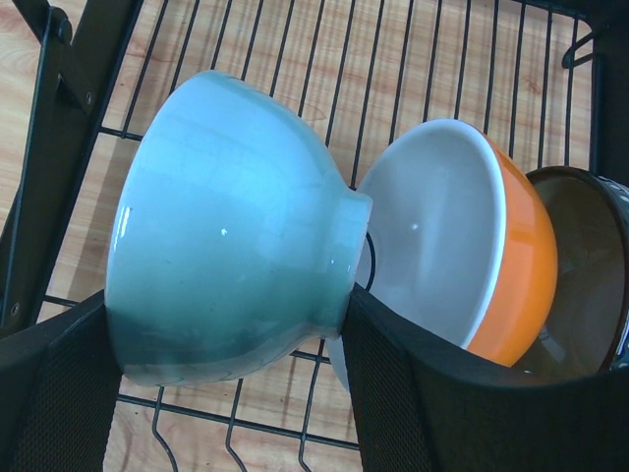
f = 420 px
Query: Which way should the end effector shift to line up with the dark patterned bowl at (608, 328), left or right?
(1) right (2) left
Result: 1
